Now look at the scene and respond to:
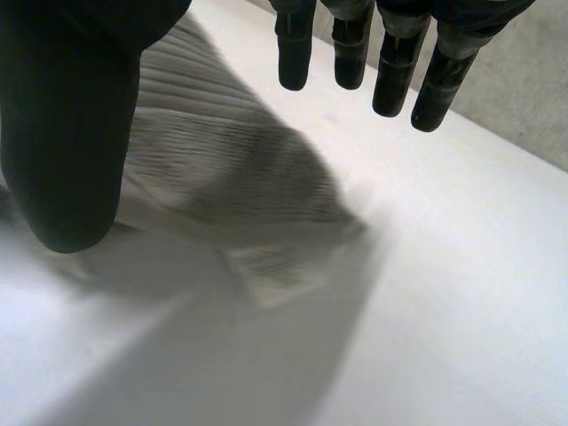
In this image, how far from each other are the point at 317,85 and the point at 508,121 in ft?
1.175

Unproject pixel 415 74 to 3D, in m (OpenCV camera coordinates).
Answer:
(0.236, -0.237, 0.609)

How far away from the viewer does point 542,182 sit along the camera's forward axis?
45.8cm

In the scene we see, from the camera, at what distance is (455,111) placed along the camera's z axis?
0.599 meters

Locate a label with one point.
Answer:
[279, 270]

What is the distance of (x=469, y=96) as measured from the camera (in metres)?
0.582

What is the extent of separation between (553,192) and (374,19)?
0.402 meters

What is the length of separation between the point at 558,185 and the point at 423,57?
291mm

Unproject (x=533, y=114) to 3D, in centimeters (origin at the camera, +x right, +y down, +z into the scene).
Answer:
(39.9, -15.2, 54.6)

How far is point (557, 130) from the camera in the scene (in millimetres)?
538

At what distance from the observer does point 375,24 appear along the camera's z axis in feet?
2.012

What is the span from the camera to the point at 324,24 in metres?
0.656

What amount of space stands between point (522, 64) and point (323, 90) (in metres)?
0.347

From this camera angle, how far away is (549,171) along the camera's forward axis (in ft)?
1.692

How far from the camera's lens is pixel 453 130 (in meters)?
0.503
